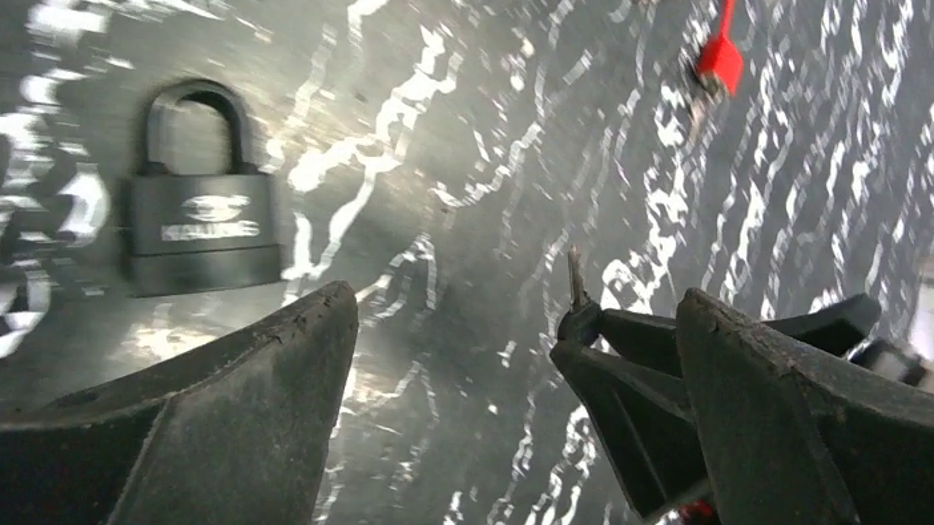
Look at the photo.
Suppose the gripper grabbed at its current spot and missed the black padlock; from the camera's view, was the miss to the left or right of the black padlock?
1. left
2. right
2. right
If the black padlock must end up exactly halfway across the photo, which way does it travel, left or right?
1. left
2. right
2. right
